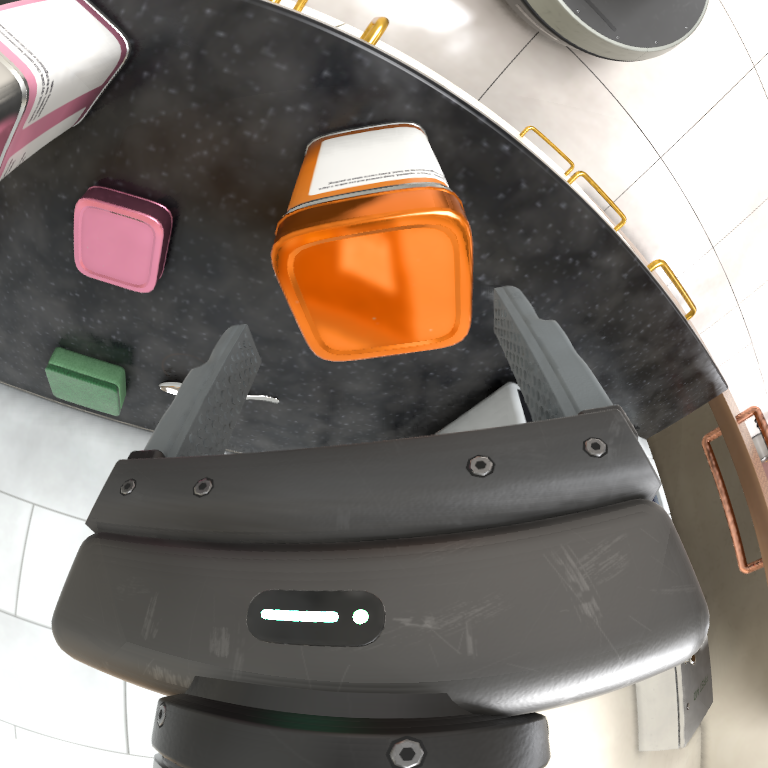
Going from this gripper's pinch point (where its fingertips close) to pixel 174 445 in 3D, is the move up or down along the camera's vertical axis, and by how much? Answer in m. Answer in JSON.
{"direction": "down", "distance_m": 0.041}

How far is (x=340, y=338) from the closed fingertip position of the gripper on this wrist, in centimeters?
2.6

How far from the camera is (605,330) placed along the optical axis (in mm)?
346

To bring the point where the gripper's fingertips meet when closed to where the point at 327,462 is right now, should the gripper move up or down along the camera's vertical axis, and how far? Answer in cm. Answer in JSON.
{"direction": "down", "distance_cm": 3.8}

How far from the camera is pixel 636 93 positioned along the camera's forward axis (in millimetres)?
739

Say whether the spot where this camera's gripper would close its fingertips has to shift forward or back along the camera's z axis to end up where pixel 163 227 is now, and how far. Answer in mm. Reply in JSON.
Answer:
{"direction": "forward", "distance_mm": 62}

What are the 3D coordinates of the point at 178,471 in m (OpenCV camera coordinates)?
(-0.042, 0.018, 0.069)

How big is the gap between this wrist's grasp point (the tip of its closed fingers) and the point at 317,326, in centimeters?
2.7

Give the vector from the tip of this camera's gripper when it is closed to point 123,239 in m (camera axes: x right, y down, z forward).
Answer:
(-0.179, -0.079, 0.061)

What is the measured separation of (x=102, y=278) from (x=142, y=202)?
77 millimetres

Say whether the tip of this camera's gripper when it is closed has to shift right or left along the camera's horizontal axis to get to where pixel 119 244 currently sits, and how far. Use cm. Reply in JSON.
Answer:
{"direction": "left", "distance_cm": 18.4}

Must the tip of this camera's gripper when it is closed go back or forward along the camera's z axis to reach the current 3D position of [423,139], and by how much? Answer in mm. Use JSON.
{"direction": "forward", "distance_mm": 20}

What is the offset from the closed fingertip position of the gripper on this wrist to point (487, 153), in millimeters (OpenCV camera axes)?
(71, -121, 52)

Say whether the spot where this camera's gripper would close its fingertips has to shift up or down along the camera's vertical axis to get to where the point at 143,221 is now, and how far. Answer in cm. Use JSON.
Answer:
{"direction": "up", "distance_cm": 8.5}

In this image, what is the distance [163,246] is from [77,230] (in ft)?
0.238

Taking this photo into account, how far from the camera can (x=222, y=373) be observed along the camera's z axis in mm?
125

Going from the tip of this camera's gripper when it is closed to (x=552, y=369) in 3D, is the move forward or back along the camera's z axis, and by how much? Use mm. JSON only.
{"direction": "back", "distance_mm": 55}

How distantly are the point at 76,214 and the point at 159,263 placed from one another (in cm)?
7.7

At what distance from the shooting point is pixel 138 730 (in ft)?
0.811

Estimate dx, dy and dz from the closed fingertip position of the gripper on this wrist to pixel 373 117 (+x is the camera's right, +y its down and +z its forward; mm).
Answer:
(0, -131, 33)
